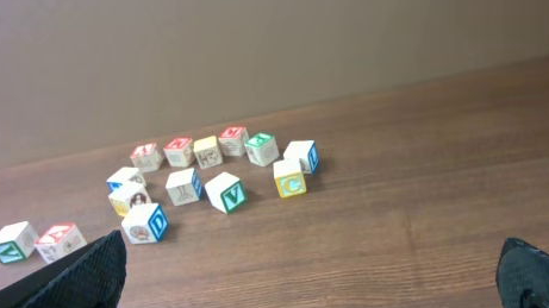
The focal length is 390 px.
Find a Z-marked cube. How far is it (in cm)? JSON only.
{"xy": [12, 242], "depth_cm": 41.8}
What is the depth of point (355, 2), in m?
0.565
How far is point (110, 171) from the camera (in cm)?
57.4
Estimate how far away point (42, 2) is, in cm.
55.8
